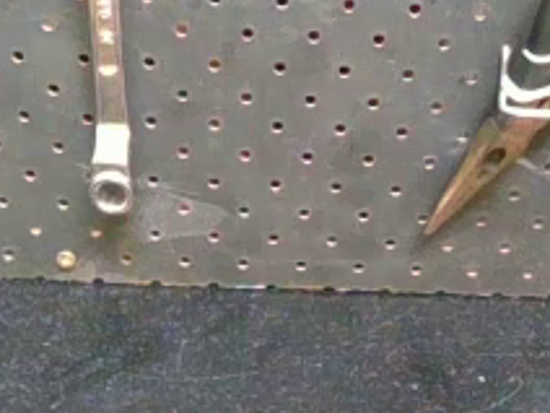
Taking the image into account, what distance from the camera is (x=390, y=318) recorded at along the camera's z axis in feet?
1.235

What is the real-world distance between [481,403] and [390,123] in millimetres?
120

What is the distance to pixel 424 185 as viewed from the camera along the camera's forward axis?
0.364 m

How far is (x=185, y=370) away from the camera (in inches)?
13.53

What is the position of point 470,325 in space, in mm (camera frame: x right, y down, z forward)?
(89, 54, 375)

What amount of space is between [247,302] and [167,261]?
0.041m

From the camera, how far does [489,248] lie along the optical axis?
0.378 meters

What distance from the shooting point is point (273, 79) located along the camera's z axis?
343 millimetres

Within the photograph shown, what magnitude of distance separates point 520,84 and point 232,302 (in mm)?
157

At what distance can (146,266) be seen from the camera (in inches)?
15.22

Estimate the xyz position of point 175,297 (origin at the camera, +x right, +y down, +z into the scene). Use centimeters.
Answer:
(-4.5, 4.1, 38.4)

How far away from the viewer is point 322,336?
36.4 centimetres

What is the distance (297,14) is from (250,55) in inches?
1.00

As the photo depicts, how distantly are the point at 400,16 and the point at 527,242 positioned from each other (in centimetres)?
12.1

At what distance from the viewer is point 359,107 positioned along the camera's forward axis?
349 mm

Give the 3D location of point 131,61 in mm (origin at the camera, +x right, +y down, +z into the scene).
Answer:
(-58, -58, 342)

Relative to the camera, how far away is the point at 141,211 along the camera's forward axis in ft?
1.226

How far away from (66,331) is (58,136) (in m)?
0.082
